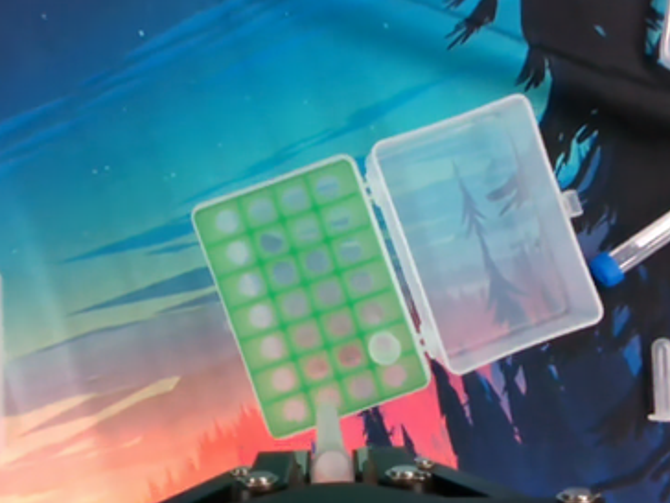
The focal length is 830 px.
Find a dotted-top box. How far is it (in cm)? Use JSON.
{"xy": [289, 238], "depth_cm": 41.3}
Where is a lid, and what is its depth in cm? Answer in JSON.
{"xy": [470, 201], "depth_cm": 54.6}
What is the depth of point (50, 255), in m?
0.546
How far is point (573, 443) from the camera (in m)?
0.552
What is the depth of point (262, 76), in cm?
54.4
